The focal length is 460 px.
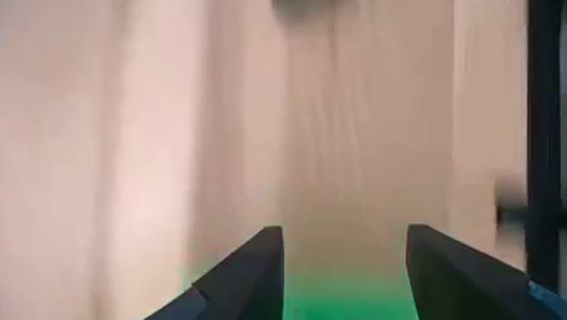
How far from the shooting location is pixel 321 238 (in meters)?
0.244

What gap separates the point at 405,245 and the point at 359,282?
0.105 feet

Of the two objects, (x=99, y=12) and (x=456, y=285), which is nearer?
(x=456, y=285)

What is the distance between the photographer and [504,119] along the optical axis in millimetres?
258

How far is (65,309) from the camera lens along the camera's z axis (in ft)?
0.760

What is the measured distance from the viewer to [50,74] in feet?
0.796

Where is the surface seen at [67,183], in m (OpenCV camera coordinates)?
(-0.111, 0.012, 0.238)

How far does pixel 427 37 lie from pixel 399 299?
0.483ft

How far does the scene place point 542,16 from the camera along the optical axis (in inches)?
10.41

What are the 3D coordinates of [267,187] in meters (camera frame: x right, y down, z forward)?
(-0.008, 0.015, 0.245)

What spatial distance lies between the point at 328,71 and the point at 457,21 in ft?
0.268

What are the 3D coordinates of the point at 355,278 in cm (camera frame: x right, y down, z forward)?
(3.9, 6.4, 24.3)

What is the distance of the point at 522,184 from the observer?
0.835ft

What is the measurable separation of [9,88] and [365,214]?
0.197 m

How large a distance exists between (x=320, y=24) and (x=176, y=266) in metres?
0.152

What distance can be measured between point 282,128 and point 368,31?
7.3 cm

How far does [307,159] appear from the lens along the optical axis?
0.248m

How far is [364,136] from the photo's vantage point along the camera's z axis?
0.824ft

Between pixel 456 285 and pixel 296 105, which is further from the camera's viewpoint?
pixel 296 105

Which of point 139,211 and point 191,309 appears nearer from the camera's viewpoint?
point 191,309

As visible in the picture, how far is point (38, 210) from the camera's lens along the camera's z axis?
23.6 cm
